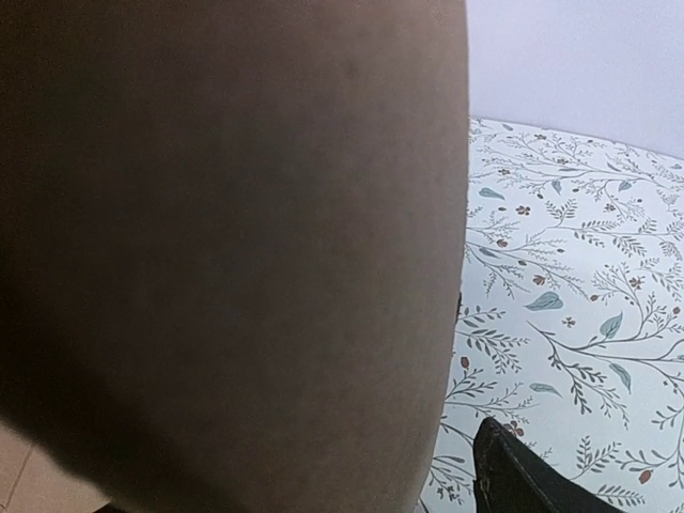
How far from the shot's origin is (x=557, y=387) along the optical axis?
0.695 ft

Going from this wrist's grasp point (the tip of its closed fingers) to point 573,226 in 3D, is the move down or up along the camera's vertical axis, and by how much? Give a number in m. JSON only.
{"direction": "up", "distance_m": 0.082}

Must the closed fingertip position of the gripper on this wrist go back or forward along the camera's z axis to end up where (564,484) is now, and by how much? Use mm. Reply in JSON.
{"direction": "back", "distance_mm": 38}

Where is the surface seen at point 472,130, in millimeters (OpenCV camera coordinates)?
(196, -188, 508)

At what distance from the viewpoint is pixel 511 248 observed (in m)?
0.318

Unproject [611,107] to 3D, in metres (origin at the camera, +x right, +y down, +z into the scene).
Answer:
(0.390, -0.214, 0.400)

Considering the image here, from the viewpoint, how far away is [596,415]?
0.617 feet

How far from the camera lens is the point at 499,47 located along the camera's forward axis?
17.61 inches

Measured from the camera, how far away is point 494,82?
19.30 inches

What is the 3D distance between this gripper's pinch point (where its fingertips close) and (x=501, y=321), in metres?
0.210

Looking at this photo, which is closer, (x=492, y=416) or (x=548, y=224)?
(x=492, y=416)

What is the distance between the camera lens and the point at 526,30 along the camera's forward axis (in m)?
0.406

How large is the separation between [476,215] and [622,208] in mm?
178

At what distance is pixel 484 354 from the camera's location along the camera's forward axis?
0.810 feet

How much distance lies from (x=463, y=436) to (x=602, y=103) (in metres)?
0.493

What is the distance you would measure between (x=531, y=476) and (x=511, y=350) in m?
0.203

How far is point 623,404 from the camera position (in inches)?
7.30

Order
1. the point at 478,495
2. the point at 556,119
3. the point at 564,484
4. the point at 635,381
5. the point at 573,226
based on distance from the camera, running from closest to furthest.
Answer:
the point at 564,484, the point at 478,495, the point at 635,381, the point at 573,226, the point at 556,119

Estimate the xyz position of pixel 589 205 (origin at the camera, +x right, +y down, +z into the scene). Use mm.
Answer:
(271, -54, 337)

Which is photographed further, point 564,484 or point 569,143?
point 569,143

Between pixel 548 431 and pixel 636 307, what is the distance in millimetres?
141

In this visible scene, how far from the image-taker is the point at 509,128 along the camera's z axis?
49.8 cm

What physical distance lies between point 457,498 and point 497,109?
1.769 ft

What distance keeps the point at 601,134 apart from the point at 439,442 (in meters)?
0.500

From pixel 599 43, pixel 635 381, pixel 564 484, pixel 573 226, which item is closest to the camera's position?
pixel 564 484

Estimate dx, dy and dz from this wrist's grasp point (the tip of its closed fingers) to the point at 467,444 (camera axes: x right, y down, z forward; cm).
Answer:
(7.8, 6.8, 10.8)
